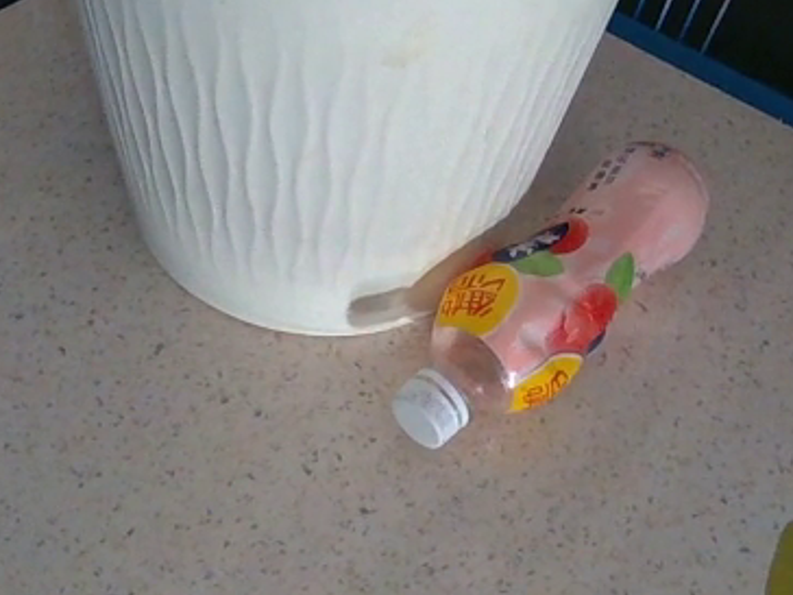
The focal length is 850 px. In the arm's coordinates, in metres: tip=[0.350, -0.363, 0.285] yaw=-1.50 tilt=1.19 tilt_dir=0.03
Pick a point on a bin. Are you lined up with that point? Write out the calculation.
Bin: pixel (336, 79)
Going straight down, the gripper lands: below the image
Error right in the image ≈ 0.003 m
Error up in the image ≈ 0.195 m
Image right, in the arm's axes = (cos(yaw), sin(yaw)) = (cos(-1.50), sin(-1.50)) = (0.071, -0.997)
Image up, in the arm's axes = (-sin(yaw), cos(yaw)) = (0.997, 0.071)
Move = error right × image right + error up × image up = 0.003 × (0.071, -0.997) + 0.195 × (0.997, 0.071) = (0.195, 0.011) m
Goal = tip + move = (0.350, -0.363) + (0.195, 0.011) = (0.545, -0.352) m
Distance to move = √(0.195² + 0.011²) = 0.195 m
Lined up (within 0.02 m)? 0.195 ≥ 0.02, so no
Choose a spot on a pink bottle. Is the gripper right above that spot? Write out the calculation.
Pink bottle: pixel (576, 297)
Going straight down, the gripper lands: below the image
Error right in the image ≈ 0.118 m
Error up in the image ≈ 0.198 m
Image right, in the arm's axes = (cos(yaw), sin(yaw)) = (cos(-1.50), sin(-1.50)) = (0.071, -0.997)
Image up, in the arm's axes = (-sin(yaw), cos(yaw)) = (0.997, 0.071)
Move = error right × image right + error up × image up = 0.118 × (0.071, -0.997) + 0.198 × (0.997, 0.071) = (0.206, -0.104) m
Goal = tip + move = (0.350, -0.363) + (0.206, -0.104) = (0.556, -0.467) m
Distance to move = √(0.206² + (-0.104)²) = 0.231 m
Lined up (within 0.02 m)? 0.231 ≥ 0.02, so no
